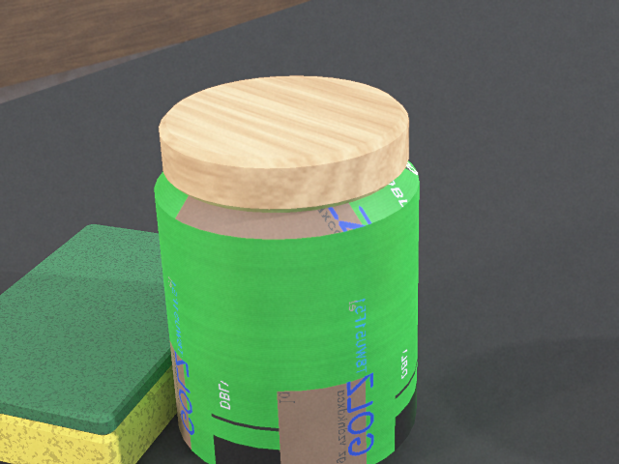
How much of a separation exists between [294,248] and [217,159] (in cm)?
3.0

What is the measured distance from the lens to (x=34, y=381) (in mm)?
327

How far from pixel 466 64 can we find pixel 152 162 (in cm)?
22.3

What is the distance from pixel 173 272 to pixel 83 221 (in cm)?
19.5

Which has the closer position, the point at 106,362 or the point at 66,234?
the point at 106,362

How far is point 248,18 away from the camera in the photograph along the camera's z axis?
12.555ft

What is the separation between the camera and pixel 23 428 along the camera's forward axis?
0.321 m

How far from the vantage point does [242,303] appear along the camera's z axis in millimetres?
287

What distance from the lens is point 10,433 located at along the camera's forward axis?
0.324 metres

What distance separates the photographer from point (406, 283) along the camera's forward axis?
0.998ft

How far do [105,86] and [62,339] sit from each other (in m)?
0.330

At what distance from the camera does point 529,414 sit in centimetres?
34.6

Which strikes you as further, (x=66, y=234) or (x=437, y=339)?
(x=66, y=234)

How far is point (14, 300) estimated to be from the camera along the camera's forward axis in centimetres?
37.2

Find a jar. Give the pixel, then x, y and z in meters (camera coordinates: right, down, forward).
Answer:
(290, 271), at (-0.005, 0.010, 0.281)

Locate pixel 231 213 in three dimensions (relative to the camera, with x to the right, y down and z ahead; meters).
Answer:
(-0.020, -0.005, 0.281)

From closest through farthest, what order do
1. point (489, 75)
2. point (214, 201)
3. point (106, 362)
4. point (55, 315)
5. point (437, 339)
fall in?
point (214, 201) → point (106, 362) → point (55, 315) → point (437, 339) → point (489, 75)

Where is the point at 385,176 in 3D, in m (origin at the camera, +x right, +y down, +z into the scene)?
(0.020, -0.014, 0.286)
